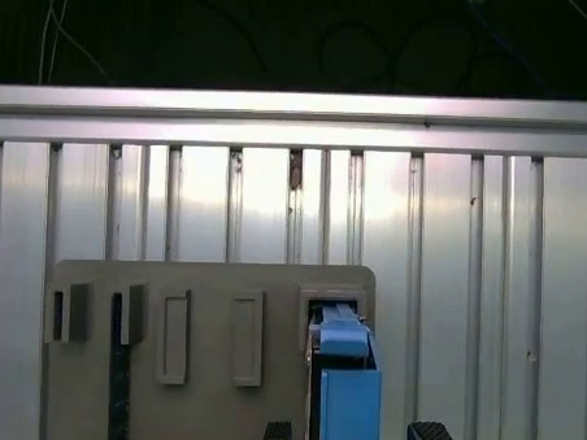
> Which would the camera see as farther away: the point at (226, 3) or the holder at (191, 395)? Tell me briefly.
The point at (226, 3), by depth.
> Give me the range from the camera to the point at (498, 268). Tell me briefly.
Its depth is about 33.1cm.
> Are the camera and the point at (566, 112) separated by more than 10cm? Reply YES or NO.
YES
